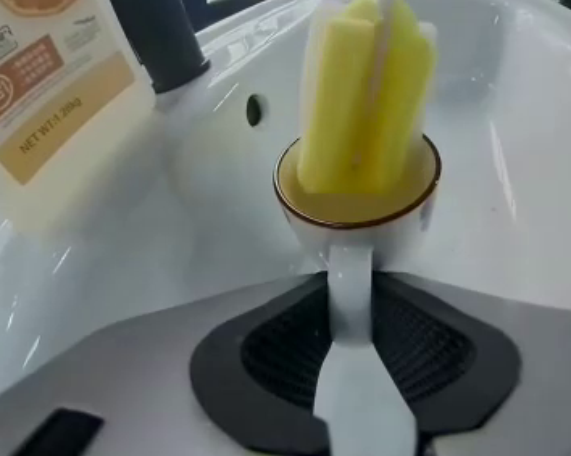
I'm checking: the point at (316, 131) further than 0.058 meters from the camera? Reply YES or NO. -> YES
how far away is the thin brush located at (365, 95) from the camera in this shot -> 0.079 meters
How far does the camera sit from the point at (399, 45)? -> 0.066 meters
